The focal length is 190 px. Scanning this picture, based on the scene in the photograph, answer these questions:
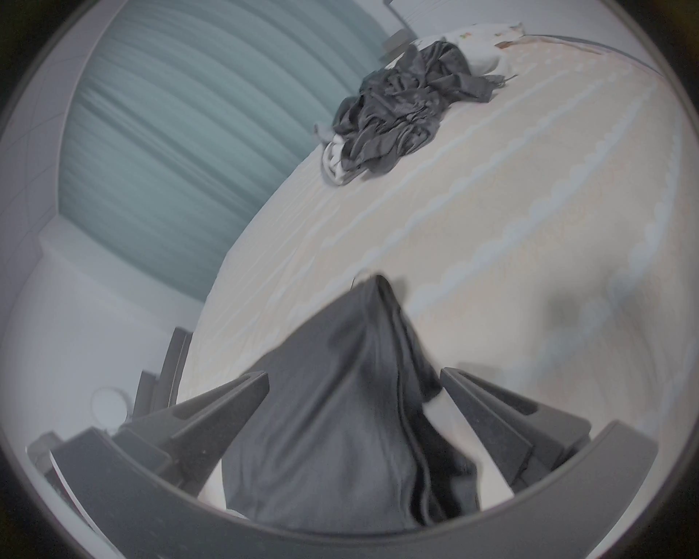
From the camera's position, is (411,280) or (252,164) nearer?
(411,280)

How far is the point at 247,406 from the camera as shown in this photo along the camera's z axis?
7.0cm

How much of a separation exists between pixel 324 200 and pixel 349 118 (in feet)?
0.546

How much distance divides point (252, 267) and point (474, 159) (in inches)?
22.27

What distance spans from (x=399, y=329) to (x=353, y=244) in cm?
12.7

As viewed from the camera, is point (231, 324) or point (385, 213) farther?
point (231, 324)

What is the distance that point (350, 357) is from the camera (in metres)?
0.142

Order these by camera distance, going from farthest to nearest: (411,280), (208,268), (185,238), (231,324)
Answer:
(208,268) → (185,238) → (231,324) → (411,280)

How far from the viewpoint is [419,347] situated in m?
0.120

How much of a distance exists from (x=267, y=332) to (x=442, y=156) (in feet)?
1.128

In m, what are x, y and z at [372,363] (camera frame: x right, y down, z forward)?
(0.017, 0.060, 0.129)

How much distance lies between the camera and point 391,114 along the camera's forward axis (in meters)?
0.230

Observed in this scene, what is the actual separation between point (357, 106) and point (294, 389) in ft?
1.275

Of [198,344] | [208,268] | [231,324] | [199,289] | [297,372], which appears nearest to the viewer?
[297,372]

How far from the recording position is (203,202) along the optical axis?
4.307 ft

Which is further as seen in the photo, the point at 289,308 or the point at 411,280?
the point at 289,308

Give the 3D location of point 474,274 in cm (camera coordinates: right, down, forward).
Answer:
(8.6, -0.4, 11.5)

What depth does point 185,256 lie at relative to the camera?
1.640 meters

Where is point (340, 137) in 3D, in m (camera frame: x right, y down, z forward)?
(-0.014, -0.240, 0.272)

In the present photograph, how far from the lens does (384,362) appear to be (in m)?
0.124

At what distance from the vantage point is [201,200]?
1292 mm

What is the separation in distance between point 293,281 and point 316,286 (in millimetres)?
70

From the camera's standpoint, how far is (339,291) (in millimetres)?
201
